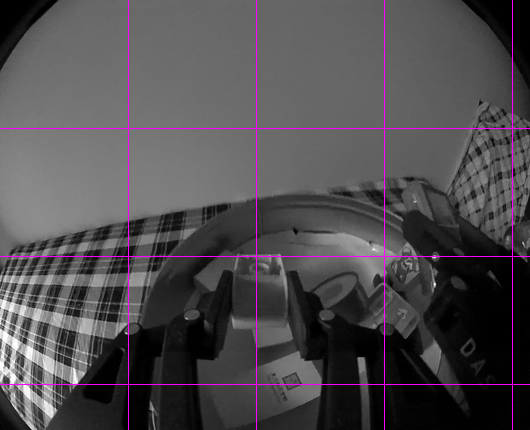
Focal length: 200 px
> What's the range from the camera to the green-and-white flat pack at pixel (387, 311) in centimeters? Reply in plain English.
I'd estimate 13.0 cm.
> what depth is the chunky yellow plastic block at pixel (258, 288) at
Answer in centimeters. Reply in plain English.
Maybe 11.3 cm.
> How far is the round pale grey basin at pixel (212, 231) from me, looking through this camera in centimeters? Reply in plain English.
I'd estimate 18.7 cm.
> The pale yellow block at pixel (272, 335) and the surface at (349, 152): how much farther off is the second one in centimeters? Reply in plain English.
Something like 16.5 cm.
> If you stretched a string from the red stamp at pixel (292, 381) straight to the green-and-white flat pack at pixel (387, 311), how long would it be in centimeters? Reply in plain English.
They're about 9.2 cm apart.
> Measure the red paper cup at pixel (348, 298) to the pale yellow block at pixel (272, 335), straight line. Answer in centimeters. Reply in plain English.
Straight line: 6.2 cm.
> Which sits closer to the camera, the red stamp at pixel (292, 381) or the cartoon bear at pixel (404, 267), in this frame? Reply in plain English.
The red stamp.
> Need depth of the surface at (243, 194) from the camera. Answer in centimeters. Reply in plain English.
31.7 cm or so.
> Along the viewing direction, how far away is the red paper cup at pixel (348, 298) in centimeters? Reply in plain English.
That's 12.9 cm.
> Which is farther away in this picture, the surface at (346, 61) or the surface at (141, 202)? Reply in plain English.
Probably the surface at (141, 202).
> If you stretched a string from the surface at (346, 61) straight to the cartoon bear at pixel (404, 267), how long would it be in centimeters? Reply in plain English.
Roughly 27.2 cm.
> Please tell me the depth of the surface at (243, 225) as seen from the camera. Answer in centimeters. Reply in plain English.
It's 21.1 cm away.
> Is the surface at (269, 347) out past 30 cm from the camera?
no
